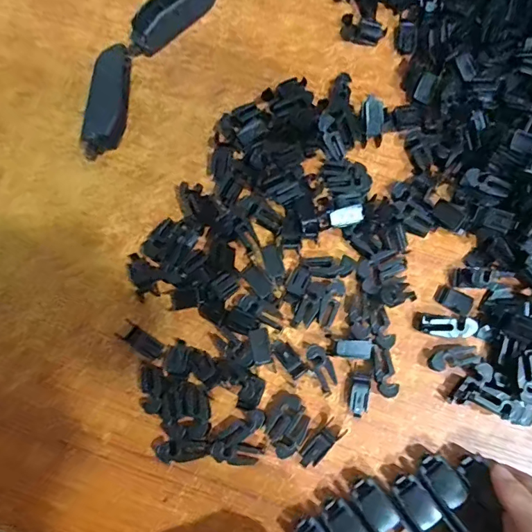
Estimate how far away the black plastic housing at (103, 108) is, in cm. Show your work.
Endpoints: (118, 43), (97, 157)
Actual size ≈ 7.4 cm
Apparent size = sqrt((118 - 97)^2 + (157 - 43)^2) = 116 px
Focal length ≈ 430 px
Distance = focal length * actual size / apparent size = 430 * 7.4 / 116 = 27.4 cm
